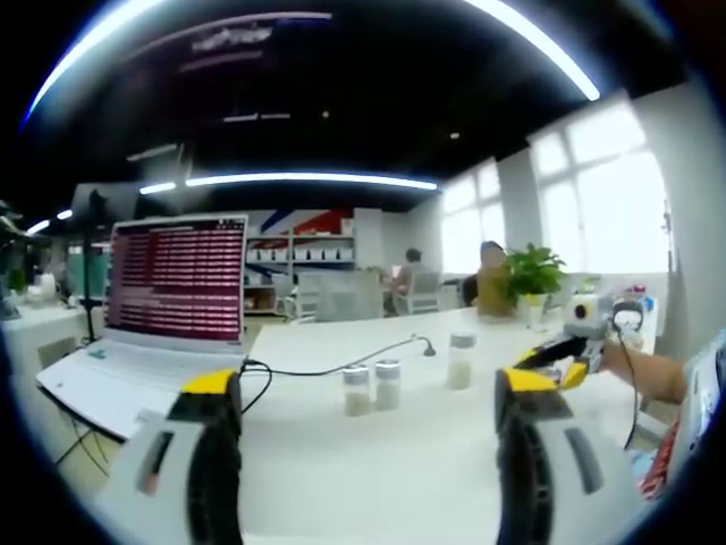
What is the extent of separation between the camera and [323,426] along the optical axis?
33.1 cm

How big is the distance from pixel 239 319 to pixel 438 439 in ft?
1.211

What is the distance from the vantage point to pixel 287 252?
4.797 metres

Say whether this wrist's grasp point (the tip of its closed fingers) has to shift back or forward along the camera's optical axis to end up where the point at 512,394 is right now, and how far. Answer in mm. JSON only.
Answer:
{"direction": "back", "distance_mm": 60}

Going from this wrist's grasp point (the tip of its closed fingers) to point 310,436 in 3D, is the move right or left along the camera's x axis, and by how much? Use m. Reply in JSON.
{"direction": "left", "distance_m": 0.091}

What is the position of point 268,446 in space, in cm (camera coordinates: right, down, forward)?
(-15.0, 26.2, 25.7)

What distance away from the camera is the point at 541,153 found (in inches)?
82.00

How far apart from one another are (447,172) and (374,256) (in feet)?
7.646

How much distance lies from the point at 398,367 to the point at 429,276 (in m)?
2.557

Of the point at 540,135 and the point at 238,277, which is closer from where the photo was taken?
the point at 238,277

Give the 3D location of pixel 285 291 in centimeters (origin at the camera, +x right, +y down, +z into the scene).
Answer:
(-120.7, 30.4, 325.1)

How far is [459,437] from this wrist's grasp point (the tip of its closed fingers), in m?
0.294

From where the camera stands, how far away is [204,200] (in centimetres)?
420.7

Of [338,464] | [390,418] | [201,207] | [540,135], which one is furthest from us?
[201,207]

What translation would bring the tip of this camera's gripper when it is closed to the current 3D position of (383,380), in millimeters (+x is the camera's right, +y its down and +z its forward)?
(28, 145, 263)

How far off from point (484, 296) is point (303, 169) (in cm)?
357.8

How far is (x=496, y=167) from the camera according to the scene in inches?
112.57

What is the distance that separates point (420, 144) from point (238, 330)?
3437 mm

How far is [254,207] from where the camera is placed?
486.6 centimetres

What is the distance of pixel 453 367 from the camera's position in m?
0.453

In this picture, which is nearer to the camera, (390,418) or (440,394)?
(390,418)

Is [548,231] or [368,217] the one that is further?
[368,217]

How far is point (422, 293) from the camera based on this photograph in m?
2.868

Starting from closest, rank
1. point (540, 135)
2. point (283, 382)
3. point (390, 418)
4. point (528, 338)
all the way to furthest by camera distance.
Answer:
1. point (390, 418)
2. point (283, 382)
3. point (528, 338)
4. point (540, 135)

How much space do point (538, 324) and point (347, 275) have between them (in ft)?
4.188

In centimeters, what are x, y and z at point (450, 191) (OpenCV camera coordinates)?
(149.0, -144.1, 403.0)

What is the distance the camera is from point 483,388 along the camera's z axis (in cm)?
42.4
